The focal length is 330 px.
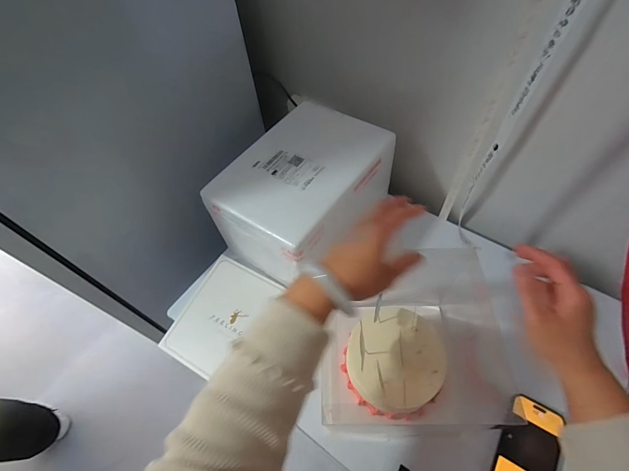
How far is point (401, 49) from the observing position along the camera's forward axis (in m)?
0.79

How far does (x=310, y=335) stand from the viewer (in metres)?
0.31

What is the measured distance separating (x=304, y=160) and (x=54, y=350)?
1.49 m

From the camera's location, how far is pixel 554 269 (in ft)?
1.24

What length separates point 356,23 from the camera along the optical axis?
786 millimetres

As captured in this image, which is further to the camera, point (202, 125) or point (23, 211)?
point (202, 125)

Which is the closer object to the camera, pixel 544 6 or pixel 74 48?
pixel 544 6

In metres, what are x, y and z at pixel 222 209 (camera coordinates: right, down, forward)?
(-0.163, -0.047, 0.592)

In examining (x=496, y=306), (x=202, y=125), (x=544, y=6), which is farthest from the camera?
(x=202, y=125)

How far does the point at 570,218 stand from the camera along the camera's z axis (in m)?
0.64

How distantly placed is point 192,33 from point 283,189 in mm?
460

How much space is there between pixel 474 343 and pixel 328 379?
10.19 inches

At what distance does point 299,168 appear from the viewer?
2.036 feet

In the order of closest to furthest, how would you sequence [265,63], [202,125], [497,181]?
[497,181] < [265,63] < [202,125]

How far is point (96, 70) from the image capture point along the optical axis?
66.0 centimetres

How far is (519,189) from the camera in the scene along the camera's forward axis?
0.67 meters

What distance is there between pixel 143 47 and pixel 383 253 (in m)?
0.70

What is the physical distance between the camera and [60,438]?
1212 millimetres

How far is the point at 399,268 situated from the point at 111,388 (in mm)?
1533

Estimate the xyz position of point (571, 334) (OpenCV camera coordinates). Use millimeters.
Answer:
(269, 104, 348)

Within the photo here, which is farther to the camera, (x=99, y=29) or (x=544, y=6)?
(x=99, y=29)

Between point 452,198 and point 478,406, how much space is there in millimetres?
382

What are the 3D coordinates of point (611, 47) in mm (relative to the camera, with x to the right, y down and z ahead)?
(418, -265, 468)
